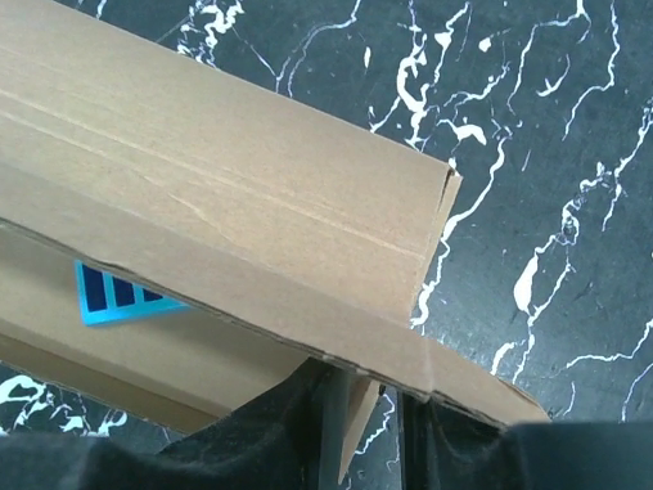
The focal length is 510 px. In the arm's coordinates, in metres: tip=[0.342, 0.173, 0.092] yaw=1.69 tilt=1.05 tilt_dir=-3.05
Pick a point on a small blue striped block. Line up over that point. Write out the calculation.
Small blue striped block: at (108, 300)
Where the gripper would land: (369, 349)
Offset right in the image ~ -0.102 m
Offset up in the image ~ 0.022 m
Image right, in the arm's axes = (cos(yaw), sin(yaw)) = (cos(1.69), sin(1.69)) = (-0.119, 0.993)
Image up, in the arm's axes = (-sin(yaw), cos(yaw)) = (-0.993, -0.119)
Move = offset right * image right + offset up * image up = -0.102 * (-0.119, 0.993) + 0.022 * (-0.993, -0.119) = (-0.010, -0.104) m
Target = tip + move = (0.342, 0.173) + (-0.010, -0.104) = (0.332, 0.069) m
Distance to move = sqrt((-0.010)**2 + (-0.104)**2) = 0.104 m
Lined up already (within 0.02 m)? 0.104 >= 0.02, so no
